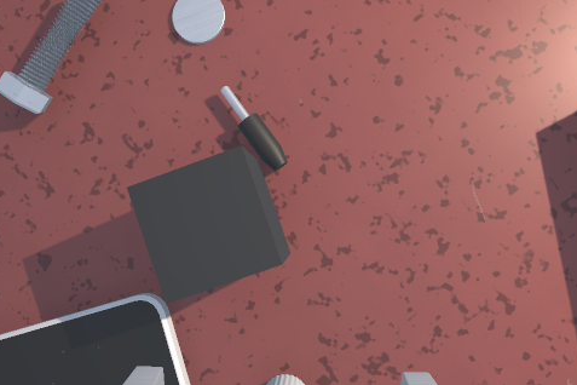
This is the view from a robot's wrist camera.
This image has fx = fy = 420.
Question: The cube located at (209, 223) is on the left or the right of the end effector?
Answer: Left

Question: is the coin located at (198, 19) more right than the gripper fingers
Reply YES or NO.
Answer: NO

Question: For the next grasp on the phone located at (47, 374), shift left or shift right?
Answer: Left

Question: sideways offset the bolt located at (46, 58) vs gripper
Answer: 4.1 inches to the left

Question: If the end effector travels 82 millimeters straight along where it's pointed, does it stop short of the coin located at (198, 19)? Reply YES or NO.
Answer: YES

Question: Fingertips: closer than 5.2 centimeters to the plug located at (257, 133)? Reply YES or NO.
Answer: NO

